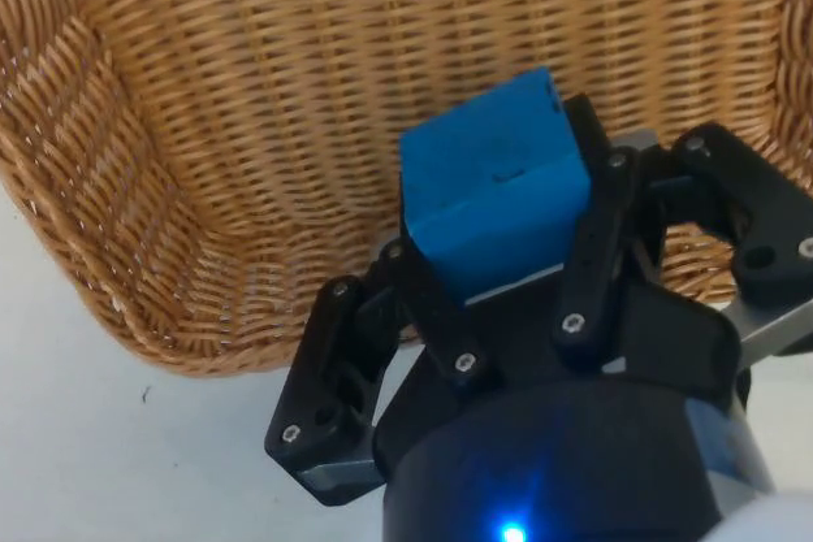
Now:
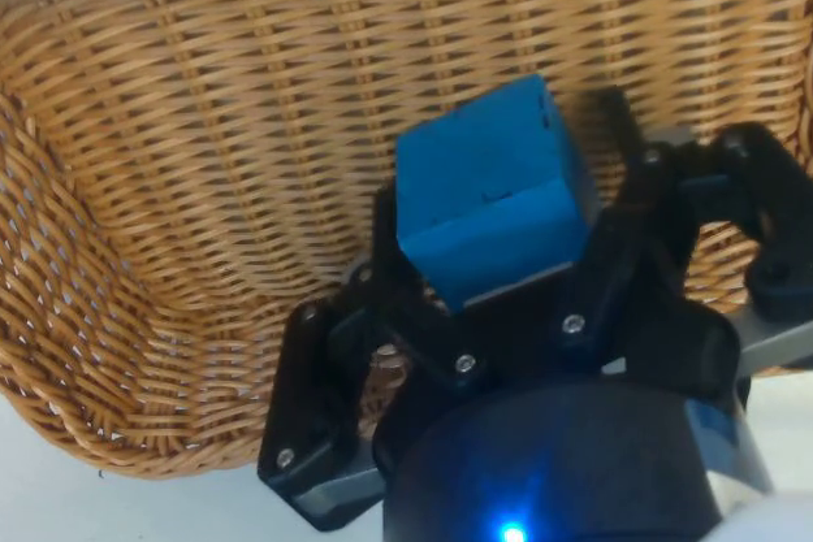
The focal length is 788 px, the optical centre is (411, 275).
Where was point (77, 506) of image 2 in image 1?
[121, 429]
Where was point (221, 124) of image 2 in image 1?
[270, 60]
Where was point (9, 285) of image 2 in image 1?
[86, 192]
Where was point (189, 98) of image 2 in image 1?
[243, 35]
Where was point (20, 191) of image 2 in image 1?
[97, 112]
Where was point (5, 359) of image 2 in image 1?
[79, 252]
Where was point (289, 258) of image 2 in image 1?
[323, 189]
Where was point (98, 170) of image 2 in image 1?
[162, 100]
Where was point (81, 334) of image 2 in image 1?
[142, 244]
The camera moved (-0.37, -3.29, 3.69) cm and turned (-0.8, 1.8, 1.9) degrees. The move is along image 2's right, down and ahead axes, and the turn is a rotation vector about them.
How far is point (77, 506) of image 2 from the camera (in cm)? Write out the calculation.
Same point in image 1: (121, 429)
Lens distortion: small
With the camera's turn undone = (121, 429) rotated by (0.8, -1.8, -1.9) degrees = (99, 429)
Shift in y = 429 - 506 = -77 px
Pixels from centre = 429 - 275 = 154 px
Depth = (focal length * move down - pixels from centre * move ahead) / shift = (788 * (-3.29) - 154 * 3.69) / (-77) = (-2592.52 - 568.26) / (-77) = -3160.78 / (-77) = 41.0 cm
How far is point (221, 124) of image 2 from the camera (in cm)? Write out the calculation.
Same point in image 1: (270, 60)
Lens distortion: small
With the camera's turn undone = (270, 60) rotated by (0.8, -1.8, -1.9) degrees = (236, 52)
Shift in y = 52 - 124 = -72 px
Pixels from centre = 52 - 275 = -223 px
Depth = (focal length * move down - pixels from centre * move ahead) / shift = (788 * (-3.29) - (-223) * 3.69) / (-72) = (-2592.52 - (-822.87)) / (-72) = -1769.65 / (-72) = 24.6 cm
